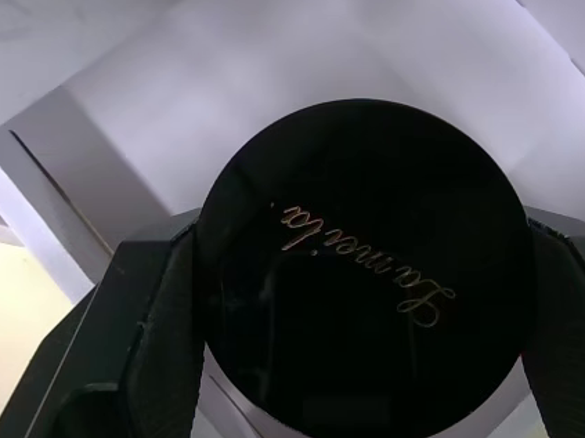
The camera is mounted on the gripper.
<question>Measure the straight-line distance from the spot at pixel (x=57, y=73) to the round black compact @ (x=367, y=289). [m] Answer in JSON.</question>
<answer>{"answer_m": 0.061}</answer>
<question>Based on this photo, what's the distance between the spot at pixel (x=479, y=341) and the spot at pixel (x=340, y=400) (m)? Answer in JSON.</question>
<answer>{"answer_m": 0.022}</answer>
